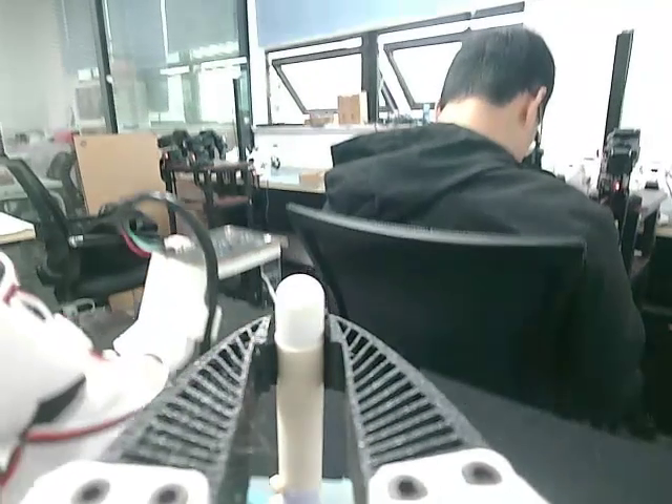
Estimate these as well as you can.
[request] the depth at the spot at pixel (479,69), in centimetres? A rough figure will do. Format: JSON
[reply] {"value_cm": 70}
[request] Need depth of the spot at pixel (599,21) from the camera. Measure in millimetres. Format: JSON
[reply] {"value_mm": 1791}
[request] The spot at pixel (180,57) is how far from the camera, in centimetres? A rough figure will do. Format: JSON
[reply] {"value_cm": 338}
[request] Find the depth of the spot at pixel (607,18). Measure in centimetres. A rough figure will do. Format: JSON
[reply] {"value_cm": 177}
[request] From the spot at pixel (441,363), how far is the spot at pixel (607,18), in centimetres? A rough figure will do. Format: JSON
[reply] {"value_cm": 174}
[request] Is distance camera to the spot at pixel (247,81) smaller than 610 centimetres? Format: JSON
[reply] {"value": true}
